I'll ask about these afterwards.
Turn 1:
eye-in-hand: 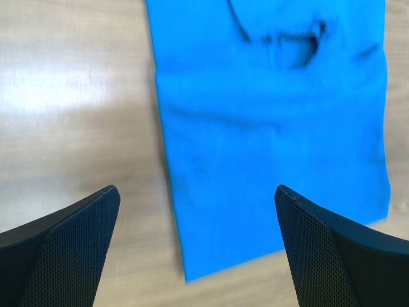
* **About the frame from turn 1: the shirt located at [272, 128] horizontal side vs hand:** Right
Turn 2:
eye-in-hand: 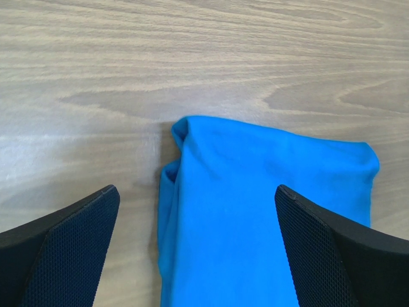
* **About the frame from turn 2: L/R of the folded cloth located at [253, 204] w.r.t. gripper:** Right
